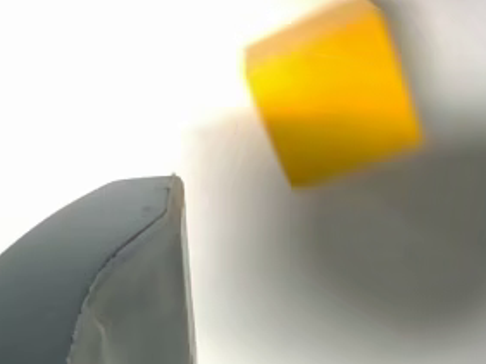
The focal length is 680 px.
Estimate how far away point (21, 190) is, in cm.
25.5
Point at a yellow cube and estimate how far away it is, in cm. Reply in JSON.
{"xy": [328, 88], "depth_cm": 18.3}
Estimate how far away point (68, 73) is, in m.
0.233
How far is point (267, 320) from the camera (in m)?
0.267
